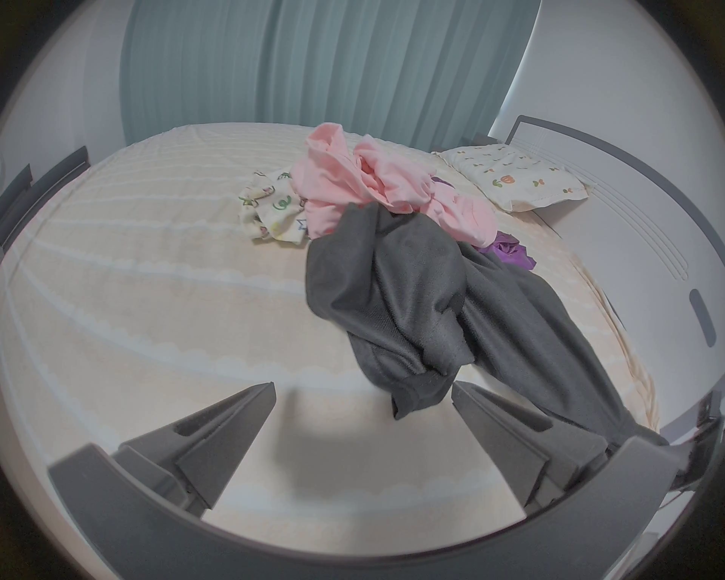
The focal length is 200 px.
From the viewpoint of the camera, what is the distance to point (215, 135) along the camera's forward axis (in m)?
0.533

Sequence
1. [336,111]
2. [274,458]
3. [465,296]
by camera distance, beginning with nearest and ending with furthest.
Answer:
[274,458] < [465,296] < [336,111]

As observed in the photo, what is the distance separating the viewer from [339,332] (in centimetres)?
15.2

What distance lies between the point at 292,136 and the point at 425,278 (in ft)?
2.567

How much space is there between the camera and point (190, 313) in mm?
129

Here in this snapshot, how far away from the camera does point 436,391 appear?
125 mm

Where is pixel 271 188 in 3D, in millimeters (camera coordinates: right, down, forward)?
(-97, -109, 186)

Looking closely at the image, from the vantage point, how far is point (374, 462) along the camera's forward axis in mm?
97

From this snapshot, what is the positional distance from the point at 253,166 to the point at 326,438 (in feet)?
1.535

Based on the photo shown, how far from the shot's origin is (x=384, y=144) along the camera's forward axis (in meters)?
0.807

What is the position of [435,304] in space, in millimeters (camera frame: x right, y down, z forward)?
(53, 11, 134)

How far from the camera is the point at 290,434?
9.9cm

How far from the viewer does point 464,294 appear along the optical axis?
0.150m

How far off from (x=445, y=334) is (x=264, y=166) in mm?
447

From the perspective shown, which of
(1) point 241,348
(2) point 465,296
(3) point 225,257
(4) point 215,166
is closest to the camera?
(1) point 241,348

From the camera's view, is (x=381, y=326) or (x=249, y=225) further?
(x=249, y=225)

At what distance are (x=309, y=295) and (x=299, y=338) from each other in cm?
3.5

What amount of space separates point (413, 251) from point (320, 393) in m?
0.138

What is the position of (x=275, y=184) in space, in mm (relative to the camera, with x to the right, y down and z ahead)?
(-95, -117, 193)

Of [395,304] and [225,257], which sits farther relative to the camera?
[225,257]

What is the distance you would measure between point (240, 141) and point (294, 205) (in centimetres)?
56.9

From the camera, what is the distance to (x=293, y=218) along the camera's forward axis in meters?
0.202

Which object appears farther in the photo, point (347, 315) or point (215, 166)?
point (215, 166)
